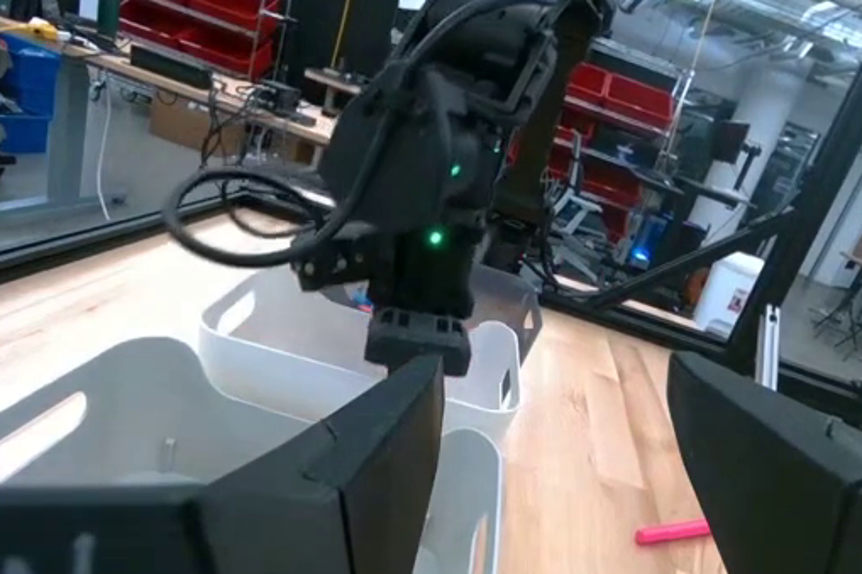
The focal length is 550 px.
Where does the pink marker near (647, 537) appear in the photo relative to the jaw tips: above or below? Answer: The pink marker near (647, 537) appears below the jaw tips in the photo.
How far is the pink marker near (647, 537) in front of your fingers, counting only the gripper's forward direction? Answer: Something like 199 millimetres.
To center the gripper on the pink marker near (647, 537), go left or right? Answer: It's right for the pink marker near (647, 537).
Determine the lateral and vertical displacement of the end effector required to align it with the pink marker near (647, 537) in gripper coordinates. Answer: You'd move 84 millimetres to the right and 236 millimetres down.
